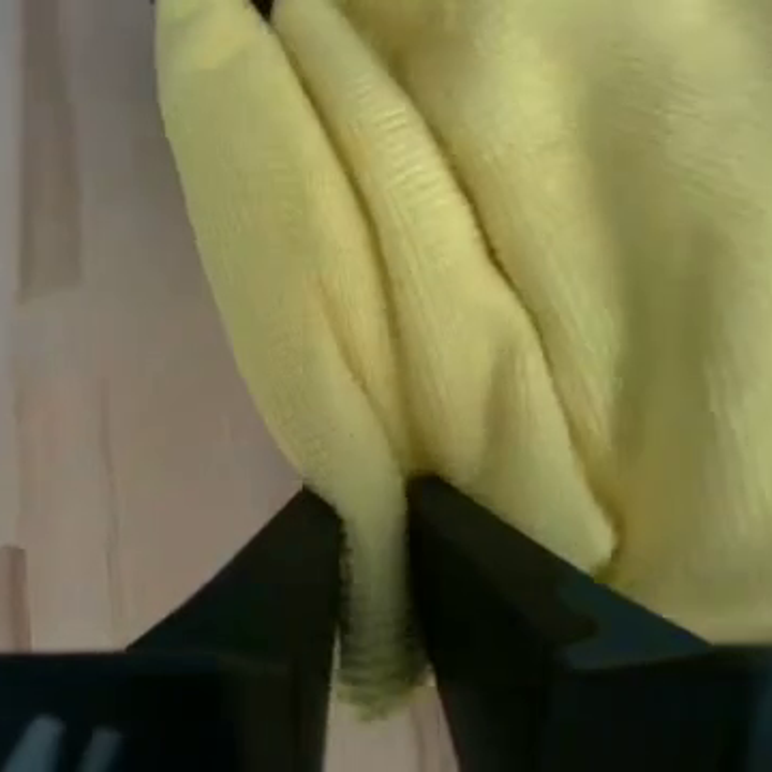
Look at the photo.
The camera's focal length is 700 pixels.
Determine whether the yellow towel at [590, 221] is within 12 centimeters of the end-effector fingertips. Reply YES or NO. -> YES
